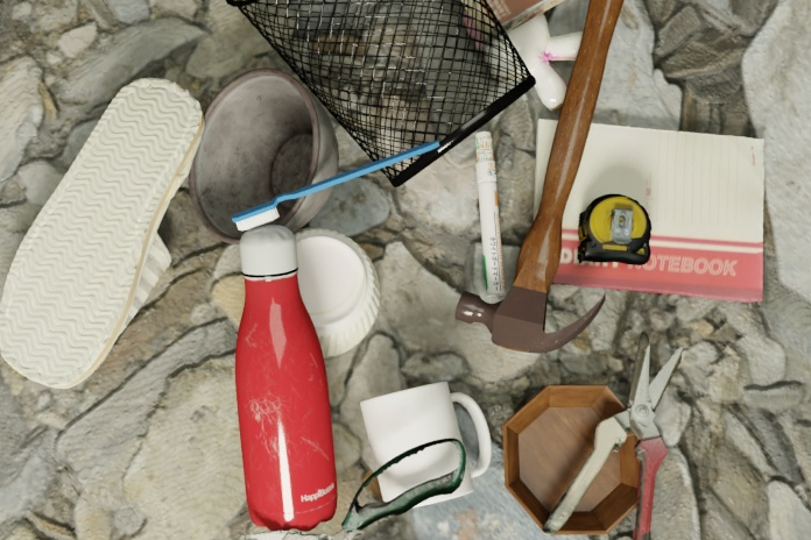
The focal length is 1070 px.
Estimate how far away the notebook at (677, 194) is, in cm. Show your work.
Edges: (563, 212), (764, 212)
True size parallel to the image plane ~ 17.9 cm
Size in the image = 764 - 563 = 201 px
Depth = focal length * true size / size in the image = 1070 * 17.9 / 201 = 95.3 cm
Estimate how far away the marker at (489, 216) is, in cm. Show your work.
Edges: (483, 131), (495, 303)
True size parallel to the image plane ~ 15.2 cm
Size in the image = sqrt((495 - 483)**2 + (303 - 131)**2) = 172 px
Depth = focal length * true size / size in the image = 1070 * 15.2 / 172 = 94.6 cm
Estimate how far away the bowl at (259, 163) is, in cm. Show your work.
Edges: (237, 77), (236, 243)
True size parallel to the image plane ~ 13.8 cm
Size in the image = sqrt((237 - 236)**2 + (243 - 77)**2) = 166 px
Depth = focal length * true size / size in the image = 1070 * 13.8 / 166 = 89.0 cm
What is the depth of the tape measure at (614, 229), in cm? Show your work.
Edges: (578, 229), (651, 229)
True size parallel to the image plane ~ 6.4 cm
Size in the image = 651 - 578 = 73 px
Depth = focal length * true size / size in the image = 1070 * 6.4 / 73 = 93.8 cm
